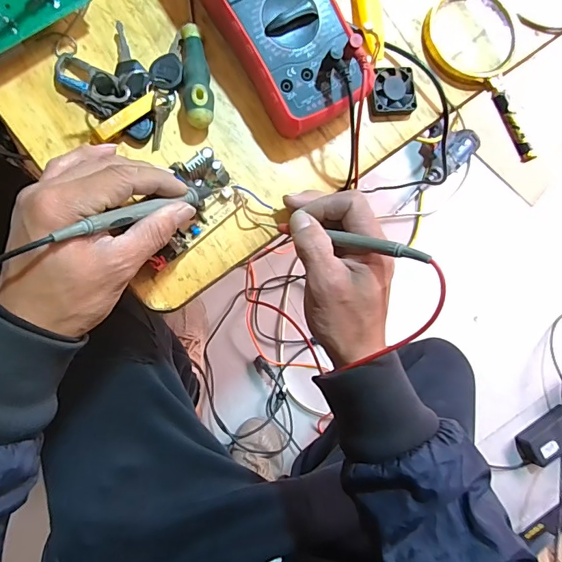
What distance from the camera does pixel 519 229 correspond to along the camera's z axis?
1.037 meters

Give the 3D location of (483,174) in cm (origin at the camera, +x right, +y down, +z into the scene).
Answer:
(47.8, -25.3, 100.6)

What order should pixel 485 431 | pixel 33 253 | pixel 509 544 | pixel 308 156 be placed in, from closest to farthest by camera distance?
1. pixel 33 253
2. pixel 509 544
3. pixel 308 156
4. pixel 485 431

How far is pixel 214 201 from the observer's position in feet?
1.143

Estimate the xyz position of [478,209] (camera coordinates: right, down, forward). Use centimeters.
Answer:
(46.6, -16.9, 100.9)

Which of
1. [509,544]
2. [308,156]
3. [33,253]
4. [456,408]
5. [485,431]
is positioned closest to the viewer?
[33,253]

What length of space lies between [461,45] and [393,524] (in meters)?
0.414

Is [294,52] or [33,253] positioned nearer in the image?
[33,253]

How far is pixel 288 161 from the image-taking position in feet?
1.210

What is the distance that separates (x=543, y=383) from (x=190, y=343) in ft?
2.701

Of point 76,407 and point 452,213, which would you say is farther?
point 452,213

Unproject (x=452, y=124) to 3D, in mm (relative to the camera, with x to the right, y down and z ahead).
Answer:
(398, -363, 986)

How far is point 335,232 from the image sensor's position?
1.019 ft

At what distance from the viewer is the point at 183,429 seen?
1.400 ft

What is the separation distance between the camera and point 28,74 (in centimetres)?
33.4

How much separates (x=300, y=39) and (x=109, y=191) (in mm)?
195

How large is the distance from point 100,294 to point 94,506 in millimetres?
221

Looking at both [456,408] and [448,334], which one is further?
[448,334]

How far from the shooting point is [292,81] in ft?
1.085

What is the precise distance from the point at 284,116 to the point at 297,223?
88 millimetres

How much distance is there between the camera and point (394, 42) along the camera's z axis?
1.275 feet

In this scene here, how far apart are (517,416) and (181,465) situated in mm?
880

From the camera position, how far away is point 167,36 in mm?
355
